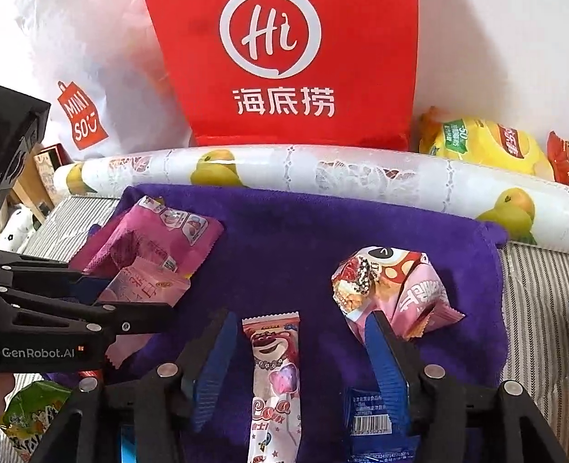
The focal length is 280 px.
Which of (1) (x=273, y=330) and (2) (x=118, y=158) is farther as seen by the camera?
(2) (x=118, y=158)

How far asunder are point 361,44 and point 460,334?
21.3 centimetres

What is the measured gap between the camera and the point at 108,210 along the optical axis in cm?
32.0

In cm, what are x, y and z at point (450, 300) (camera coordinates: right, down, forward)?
(11.7, 4.8, 17.0)

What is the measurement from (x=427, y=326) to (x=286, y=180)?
0.483ft

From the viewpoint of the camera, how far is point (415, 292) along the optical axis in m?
0.135

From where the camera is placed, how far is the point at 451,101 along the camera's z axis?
0.887ft

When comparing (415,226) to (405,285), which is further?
(415,226)

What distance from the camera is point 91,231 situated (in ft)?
0.749

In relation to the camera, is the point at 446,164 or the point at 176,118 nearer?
the point at 446,164

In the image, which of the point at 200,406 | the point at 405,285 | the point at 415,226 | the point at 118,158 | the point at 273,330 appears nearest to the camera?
the point at 200,406

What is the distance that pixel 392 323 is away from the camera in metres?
0.136

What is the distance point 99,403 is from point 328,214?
0.192 m

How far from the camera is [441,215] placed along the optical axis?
18.6 centimetres

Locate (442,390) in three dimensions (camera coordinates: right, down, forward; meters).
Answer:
(0.044, 0.045, 0.061)

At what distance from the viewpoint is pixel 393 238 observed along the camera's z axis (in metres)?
0.200

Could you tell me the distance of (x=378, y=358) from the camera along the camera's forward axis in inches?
3.70

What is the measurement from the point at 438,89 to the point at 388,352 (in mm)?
314

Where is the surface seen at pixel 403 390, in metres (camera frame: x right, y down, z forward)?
(0.034, 0.046, 0.067)

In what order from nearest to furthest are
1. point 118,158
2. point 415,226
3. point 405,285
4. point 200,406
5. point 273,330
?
1. point 200,406
2. point 405,285
3. point 273,330
4. point 415,226
5. point 118,158

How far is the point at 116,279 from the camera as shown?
6.43 inches

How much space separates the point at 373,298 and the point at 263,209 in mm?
123

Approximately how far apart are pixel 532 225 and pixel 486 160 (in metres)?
0.083
